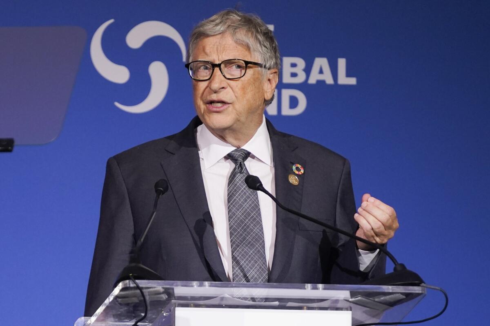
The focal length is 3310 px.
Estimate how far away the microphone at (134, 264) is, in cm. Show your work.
Opposite edges: (160, 179), (117, 285)
Physical size across the view ≈ 19.5 cm
Size in pixels = sqrt((160 - 117)^2 + (285 - 179)^2) = 114 px
Depth = focal length * physical size / size in pixels = 3310 * 19.5 / 114 = 566.2 cm
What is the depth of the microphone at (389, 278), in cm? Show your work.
Opposite edges: (249, 174), (390, 285)
Physical size across the view ≈ 31.1 cm
Size in pixels = sqrt((390 - 249)^2 + (285 - 174)^2) = 179 px
Depth = focal length * physical size / size in pixels = 3310 * 31.1 / 179 = 575.1 cm
